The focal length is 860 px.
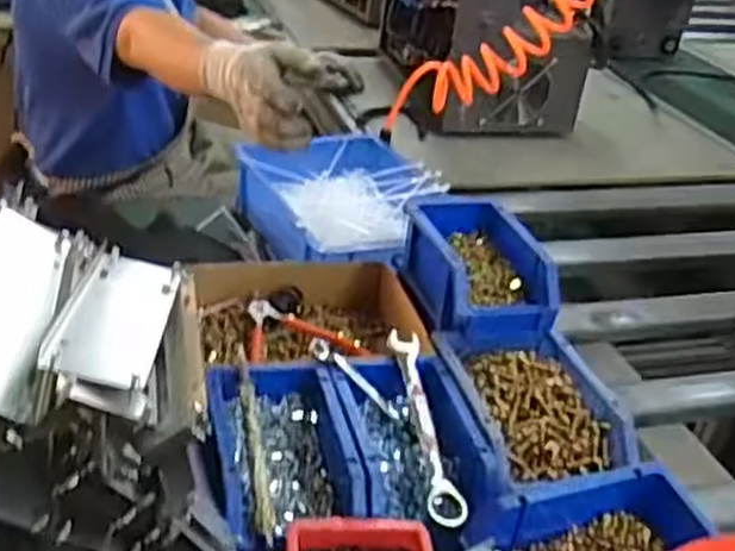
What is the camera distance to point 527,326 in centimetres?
78.1

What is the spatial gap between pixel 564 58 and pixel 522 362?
2.701 feet

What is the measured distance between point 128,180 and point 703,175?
95.2cm

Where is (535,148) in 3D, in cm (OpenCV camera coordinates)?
(29.0, -22.1, 149.9)

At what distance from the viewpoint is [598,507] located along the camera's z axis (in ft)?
2.089

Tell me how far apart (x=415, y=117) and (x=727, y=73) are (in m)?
1.015

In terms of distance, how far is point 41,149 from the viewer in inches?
54.05

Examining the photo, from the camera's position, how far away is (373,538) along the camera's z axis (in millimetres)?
598

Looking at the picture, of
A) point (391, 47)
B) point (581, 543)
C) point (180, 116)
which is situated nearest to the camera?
point (581, 543)

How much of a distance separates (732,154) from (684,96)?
561mm

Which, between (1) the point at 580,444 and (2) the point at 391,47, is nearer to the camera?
(1) the point at 580,444

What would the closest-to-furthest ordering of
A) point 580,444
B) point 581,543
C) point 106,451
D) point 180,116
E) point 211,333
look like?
point 106,451, point 581,543, point 580,444, point 211,333, point 180,116

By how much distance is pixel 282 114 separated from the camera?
767 millimetres

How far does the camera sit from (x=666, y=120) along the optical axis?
5.492ft

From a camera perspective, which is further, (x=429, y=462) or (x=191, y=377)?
(x=429, y=462)

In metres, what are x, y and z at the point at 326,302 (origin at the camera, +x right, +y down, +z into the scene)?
(-0.042, 0.028, 0.883)

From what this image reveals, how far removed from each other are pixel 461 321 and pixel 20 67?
893mm

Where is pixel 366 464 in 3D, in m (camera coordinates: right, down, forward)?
(-0.001, 0.136, 0.620)

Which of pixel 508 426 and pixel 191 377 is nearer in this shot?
pixel 191 377

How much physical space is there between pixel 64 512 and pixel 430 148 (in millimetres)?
1025

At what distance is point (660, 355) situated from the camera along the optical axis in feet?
4.933

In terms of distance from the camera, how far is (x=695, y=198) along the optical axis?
1469 mm

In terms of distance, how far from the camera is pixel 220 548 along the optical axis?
55.1 cm
